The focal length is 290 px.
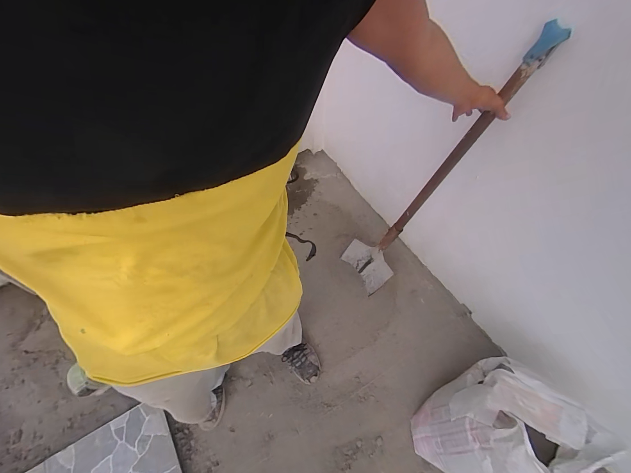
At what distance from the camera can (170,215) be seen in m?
0.217

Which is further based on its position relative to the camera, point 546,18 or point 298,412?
point 298,412

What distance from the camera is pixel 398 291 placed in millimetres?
1389

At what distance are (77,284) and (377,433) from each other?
3.693 feet

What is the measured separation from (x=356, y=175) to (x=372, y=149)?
16.2 cm

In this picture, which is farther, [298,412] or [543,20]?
[298,412]

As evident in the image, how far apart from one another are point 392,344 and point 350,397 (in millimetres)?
276

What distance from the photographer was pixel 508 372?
0.834 m

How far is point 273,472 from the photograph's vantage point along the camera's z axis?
3.226 ft

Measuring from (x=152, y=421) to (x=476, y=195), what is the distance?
138.6cm

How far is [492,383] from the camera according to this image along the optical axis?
2.652 feet

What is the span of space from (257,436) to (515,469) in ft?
2.577

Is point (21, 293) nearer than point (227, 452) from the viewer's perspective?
No

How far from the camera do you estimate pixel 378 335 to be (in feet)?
4.002

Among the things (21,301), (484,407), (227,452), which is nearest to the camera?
(484,407)

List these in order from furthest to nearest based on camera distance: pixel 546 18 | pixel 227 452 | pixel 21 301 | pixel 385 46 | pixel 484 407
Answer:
1. pixel 21 301
2. pixel 227 452
3. pixel 484 407
4. pixel 546 18
5. pixel 385 46

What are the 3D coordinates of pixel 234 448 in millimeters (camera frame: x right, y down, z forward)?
(-285, 741, 1007)

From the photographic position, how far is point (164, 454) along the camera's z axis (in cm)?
97.5

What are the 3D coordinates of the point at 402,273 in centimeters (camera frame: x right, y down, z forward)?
(42.8, 18.3, 141.0)

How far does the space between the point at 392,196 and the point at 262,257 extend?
120.1cm

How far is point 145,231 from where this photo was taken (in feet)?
0.701

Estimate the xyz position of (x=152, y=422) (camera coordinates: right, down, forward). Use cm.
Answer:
(-57.5, 65.8, 101.7)

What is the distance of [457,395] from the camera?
0.813 meters
